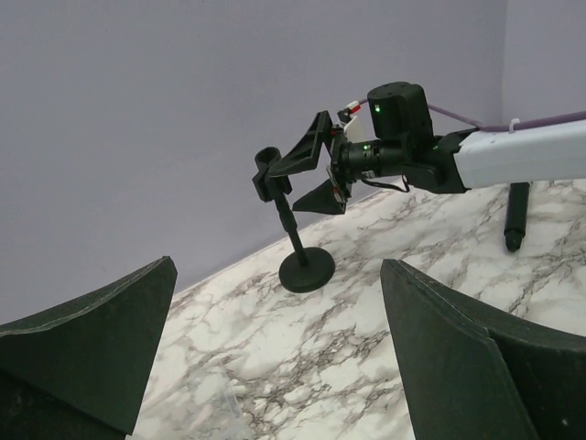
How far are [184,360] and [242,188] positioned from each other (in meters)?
0.332

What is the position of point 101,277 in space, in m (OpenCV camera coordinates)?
(-0.371, 0.101, 0.680)

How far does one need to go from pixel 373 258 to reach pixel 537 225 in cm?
28.8

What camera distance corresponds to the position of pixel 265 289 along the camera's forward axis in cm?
69.0

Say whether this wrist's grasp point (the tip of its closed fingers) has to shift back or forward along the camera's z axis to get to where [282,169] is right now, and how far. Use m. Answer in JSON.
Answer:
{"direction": "forward", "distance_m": 0.370}

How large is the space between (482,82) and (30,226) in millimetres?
969

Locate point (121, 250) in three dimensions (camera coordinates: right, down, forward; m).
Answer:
(-0.328, 0.049, 0.672)

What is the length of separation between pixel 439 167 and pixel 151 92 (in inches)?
17.79

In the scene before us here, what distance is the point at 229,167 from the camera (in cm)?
68.2

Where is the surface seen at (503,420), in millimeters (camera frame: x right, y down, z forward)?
(39, 36, 66)

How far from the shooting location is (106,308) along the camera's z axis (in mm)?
98

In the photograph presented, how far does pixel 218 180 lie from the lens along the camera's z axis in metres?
0.685

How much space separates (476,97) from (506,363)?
936mm

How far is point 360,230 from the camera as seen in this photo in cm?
74.6

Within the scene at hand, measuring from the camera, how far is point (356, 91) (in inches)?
28.07

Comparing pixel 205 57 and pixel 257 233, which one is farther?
pixel 257 233

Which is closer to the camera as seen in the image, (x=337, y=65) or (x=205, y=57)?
(x=205, y=57)

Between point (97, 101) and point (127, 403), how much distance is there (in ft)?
1.849

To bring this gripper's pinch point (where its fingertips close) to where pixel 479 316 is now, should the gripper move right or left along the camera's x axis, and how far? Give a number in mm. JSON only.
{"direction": "right", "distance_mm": 50}

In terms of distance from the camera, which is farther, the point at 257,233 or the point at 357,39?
the point at 257,233

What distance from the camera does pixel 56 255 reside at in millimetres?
629

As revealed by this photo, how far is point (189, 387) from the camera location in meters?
0.565

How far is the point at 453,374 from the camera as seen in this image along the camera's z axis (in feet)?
0.269

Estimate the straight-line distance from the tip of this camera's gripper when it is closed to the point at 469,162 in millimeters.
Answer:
342

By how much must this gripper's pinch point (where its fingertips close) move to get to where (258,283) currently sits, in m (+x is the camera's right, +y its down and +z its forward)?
(-0.066, 0.098, 0.559)

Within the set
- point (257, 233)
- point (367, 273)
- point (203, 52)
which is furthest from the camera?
point (257, 233)

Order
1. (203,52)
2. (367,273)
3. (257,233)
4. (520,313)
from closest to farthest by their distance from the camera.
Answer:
(520,313) → (203,52) → (367,273) → (257,233)
